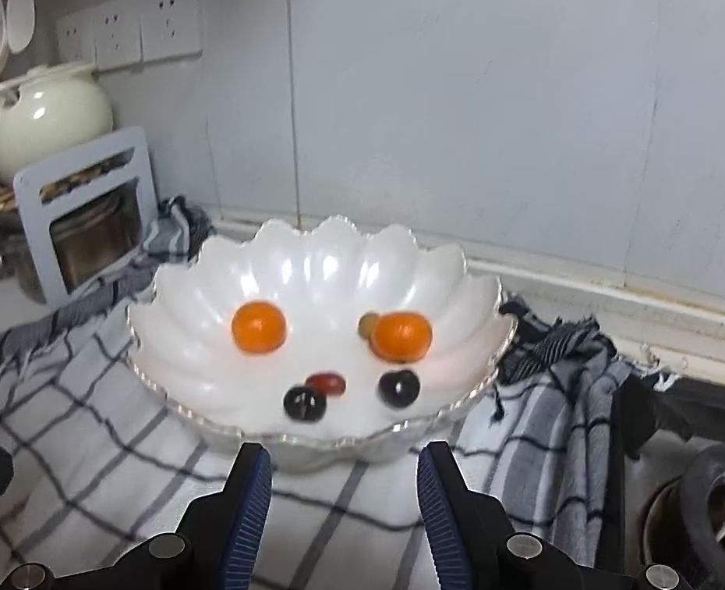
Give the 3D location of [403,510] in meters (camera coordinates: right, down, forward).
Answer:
(0.025, 0.128, 0.266)

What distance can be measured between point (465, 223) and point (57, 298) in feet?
1.36

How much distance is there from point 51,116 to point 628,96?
0.55 m

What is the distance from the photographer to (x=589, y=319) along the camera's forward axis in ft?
1.31

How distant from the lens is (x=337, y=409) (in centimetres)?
33.3

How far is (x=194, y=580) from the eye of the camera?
68 mm

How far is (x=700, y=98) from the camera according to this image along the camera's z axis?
1.005ft

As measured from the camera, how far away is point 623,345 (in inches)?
16.20

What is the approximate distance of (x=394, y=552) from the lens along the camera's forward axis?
0.24m

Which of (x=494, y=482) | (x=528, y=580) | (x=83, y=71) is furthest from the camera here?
(x=83, y=71)

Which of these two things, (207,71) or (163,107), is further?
(163,107)

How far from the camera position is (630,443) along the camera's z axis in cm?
26.3

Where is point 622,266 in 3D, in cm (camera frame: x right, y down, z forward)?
(24.6, -3.0, 40.7)

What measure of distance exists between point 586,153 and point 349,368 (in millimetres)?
274

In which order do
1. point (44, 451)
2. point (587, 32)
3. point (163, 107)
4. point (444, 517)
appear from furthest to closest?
point (163, 107), point (587, 32), point (44, 451), point (444, 517)

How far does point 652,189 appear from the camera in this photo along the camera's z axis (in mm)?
363

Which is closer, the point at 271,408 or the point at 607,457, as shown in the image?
the point at 607,457

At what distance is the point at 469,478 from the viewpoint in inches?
11.27

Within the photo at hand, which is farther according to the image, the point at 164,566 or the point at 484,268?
the point at 484,268

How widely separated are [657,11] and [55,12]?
2.284 ft

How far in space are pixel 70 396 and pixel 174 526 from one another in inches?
6.59

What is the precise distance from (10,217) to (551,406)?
1.727 ft

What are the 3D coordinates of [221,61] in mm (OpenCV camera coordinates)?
(-145, -248, 449)
